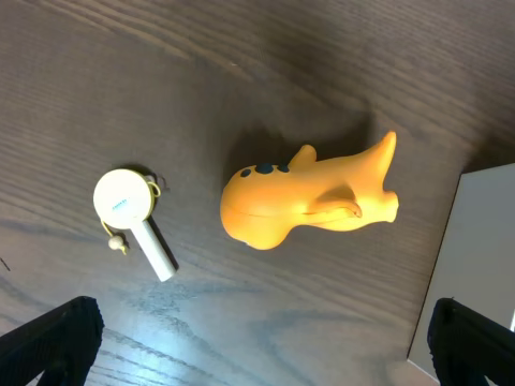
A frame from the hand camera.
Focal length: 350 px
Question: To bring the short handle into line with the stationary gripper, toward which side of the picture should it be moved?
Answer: Right.

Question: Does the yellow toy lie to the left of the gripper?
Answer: No.

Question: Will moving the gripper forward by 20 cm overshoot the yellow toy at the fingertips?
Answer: Yes.

